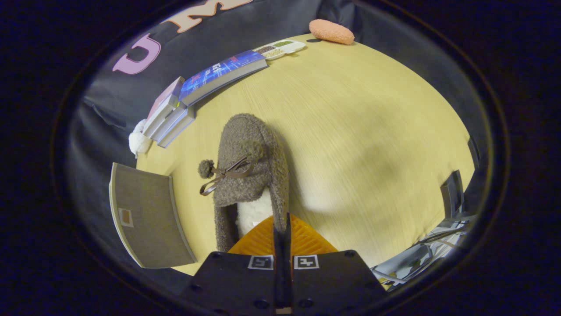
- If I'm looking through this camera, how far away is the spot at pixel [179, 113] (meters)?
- Approximately 0.292 m
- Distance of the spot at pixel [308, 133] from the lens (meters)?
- Approximately 0.208 m
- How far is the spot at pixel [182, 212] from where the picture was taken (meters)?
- Approximately 0.249 m
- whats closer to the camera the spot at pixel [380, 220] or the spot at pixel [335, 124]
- The spot at pixel [380, 220]
